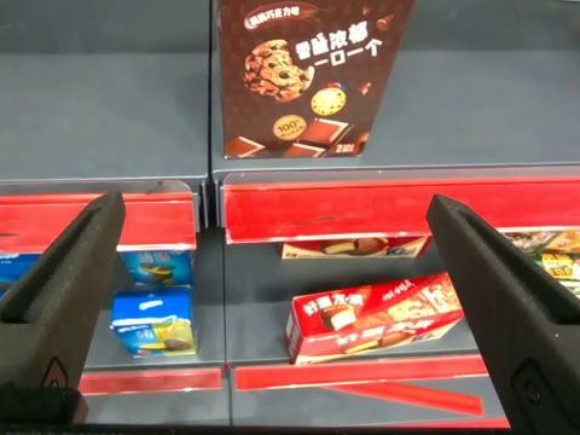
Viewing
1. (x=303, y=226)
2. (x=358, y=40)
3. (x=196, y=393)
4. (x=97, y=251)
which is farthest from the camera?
(x=196, y=393)

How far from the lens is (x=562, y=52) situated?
35.4 cm

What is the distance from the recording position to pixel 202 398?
1.862 ft

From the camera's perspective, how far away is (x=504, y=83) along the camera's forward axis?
32.3 cm

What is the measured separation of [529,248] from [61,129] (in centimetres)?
63.2

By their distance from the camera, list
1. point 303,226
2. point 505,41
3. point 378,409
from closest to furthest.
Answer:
point 303,226 → point 505,41 → point 378,409

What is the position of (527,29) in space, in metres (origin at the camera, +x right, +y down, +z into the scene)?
(0.210, -0.167, 0.373)

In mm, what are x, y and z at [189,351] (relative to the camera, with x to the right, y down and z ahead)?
(-141, 186, 541)

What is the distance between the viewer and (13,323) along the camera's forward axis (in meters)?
0.073

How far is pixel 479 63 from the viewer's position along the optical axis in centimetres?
33.7

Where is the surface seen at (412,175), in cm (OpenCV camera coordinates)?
(7.8, -2.7, 26.3)

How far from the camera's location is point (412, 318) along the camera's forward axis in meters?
0.517

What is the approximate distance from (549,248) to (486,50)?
406 millimetres

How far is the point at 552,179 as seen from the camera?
276 mm

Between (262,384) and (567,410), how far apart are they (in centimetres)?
55.0

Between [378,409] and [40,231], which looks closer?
[40,231]

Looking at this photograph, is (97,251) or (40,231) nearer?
(97,251)

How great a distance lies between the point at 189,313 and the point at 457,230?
41.1cm

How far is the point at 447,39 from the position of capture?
1.169 ft

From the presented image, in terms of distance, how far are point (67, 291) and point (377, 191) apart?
0.685 feet

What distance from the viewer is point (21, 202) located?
226 mm

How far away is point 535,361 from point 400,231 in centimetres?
19.6

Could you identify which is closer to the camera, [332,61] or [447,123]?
[332,61]
